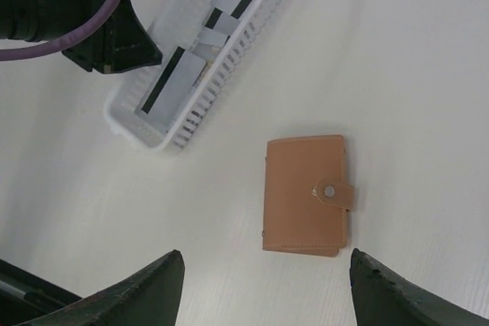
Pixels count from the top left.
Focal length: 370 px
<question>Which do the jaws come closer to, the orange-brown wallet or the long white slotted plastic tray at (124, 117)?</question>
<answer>orange-brown wallet</answer>
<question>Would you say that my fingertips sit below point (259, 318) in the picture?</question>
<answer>no</answer>
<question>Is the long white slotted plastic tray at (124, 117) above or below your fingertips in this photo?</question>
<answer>above</answer>
